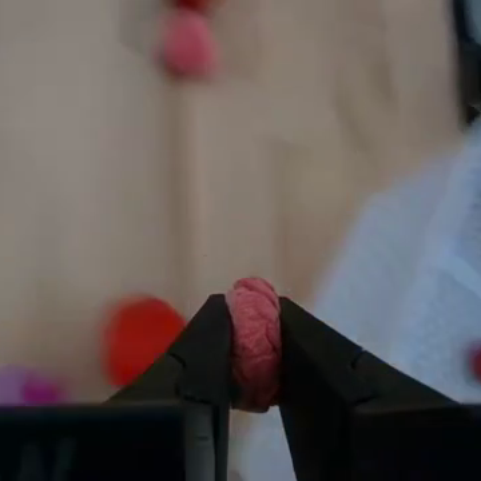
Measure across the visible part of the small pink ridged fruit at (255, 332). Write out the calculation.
Real span ≈ 2.8 cm
Endpoints: (250, 279), (264, 410)
Span in pixels = sqrt((264 - 250)^2 + (410 - 279)^2) = 132 px
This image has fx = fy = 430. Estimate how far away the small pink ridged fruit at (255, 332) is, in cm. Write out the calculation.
Depth = focal length * real span / span in pixels = 430 * 2.8 / 132 = 9.1 cm
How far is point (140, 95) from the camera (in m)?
0.22
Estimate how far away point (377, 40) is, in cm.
28.3
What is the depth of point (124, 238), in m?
0.21
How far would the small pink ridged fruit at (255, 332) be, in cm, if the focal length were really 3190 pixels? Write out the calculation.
Depth = focal length * real span / span in pixels = 3190 * 2.8 / 132 = 67.7 cm
